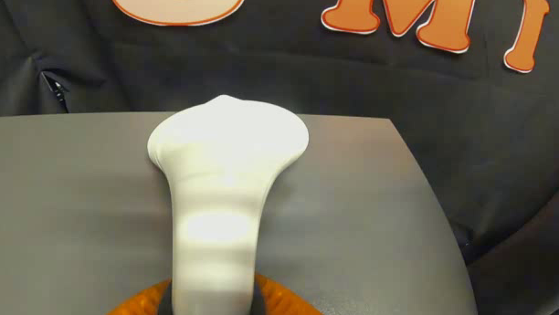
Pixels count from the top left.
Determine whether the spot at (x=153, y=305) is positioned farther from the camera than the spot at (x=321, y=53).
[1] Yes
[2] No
2
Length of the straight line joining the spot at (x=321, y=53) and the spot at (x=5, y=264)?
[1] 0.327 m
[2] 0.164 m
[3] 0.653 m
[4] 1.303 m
3
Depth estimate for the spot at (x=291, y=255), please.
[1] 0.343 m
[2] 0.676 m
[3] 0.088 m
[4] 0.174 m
4
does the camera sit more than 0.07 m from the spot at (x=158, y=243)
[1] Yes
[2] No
1
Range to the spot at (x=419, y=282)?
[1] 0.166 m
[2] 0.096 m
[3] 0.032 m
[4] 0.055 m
1
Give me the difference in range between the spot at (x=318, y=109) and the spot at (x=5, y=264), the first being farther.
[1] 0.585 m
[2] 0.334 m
1
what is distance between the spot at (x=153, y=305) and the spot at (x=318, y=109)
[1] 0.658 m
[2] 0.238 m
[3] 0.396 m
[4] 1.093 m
1
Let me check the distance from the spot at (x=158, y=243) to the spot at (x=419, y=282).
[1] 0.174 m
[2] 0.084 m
1
